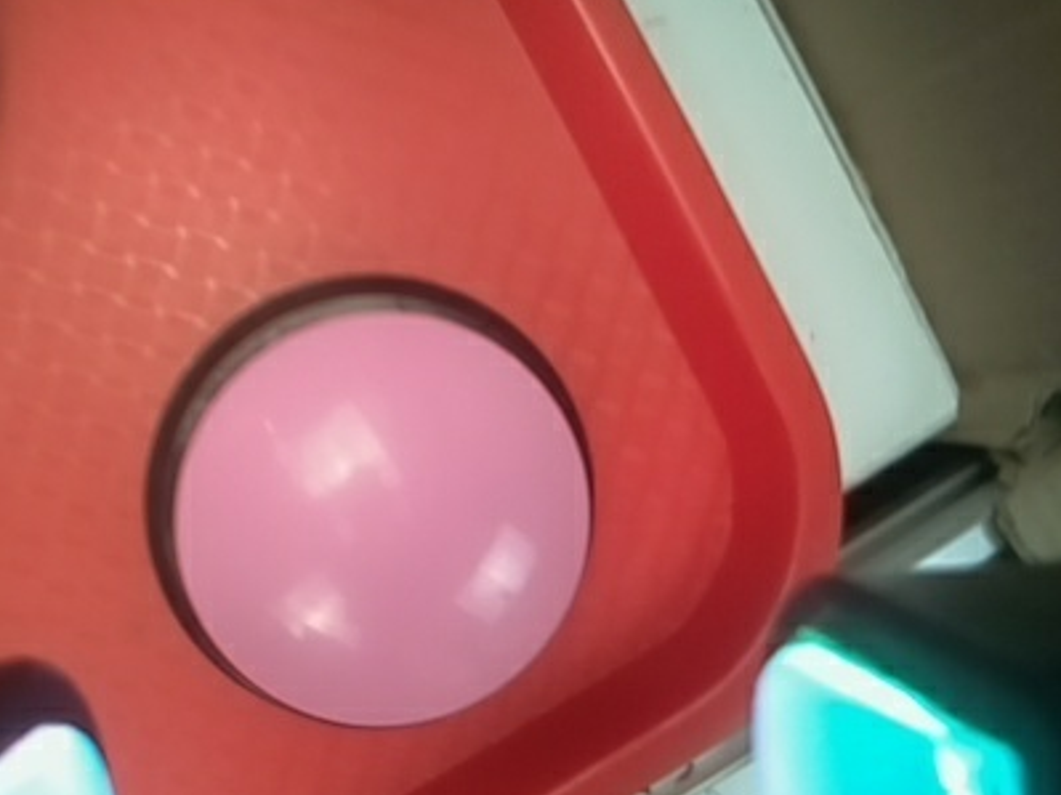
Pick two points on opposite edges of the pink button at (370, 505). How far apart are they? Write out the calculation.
Physical span ≈ 7.8 cm
Opposite edges: (370, 280), (370, 727)
Span in the image = 727 − 280 = 447 px
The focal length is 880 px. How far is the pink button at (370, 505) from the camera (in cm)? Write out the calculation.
Depth = focal length × physical span ÷ span in the image = 880 × 7.8 ÷ 447 = 15.4 cm
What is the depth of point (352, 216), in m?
0.179
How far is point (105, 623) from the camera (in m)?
0.174
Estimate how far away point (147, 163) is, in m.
0.173
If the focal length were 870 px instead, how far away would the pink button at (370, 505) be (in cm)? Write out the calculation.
Depth = focal length × physical span ÷ span in the image = 870 × 7.8 ÷ 447 = 15.2 cm
